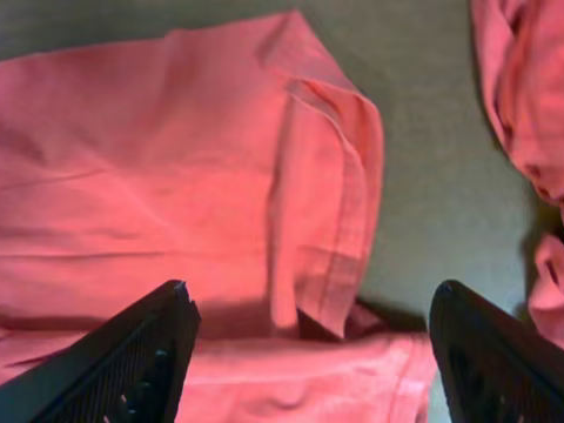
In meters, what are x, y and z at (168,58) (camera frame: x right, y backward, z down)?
(-0.085, -0.293, -0.116)

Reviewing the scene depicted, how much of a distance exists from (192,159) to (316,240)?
111 mm

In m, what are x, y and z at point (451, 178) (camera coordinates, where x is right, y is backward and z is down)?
(0.114, -0.246, -0.022)

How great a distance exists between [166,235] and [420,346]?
0.199 m

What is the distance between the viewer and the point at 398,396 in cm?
25.6

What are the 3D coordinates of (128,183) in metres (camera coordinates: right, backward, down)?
(-0.117, -0.302, -0.021)

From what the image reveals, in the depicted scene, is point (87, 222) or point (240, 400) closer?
point (240, 400)

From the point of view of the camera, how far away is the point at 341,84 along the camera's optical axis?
0.858 ft

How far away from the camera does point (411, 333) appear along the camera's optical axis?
0.833 ft

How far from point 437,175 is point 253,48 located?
159mm

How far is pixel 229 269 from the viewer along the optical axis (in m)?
0.283

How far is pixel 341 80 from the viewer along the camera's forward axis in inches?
10.33

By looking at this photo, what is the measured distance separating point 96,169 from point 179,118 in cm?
7.9

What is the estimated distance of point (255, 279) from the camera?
0.279 m

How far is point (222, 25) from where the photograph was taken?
0.283m

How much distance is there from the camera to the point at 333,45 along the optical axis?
264 mm

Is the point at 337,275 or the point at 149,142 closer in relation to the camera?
the point at 337,275

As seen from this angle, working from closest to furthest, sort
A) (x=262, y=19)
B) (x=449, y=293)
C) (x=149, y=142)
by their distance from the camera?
(x=449, y=293) < (x=262, y=19) < (x=149, y=142)

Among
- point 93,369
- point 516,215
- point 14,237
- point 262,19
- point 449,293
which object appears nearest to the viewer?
point 93,369

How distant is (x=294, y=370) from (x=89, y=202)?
0.665 ft

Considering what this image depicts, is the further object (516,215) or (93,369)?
(516,215)

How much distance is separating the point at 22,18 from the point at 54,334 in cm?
25.4

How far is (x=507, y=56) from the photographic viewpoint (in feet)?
0.737
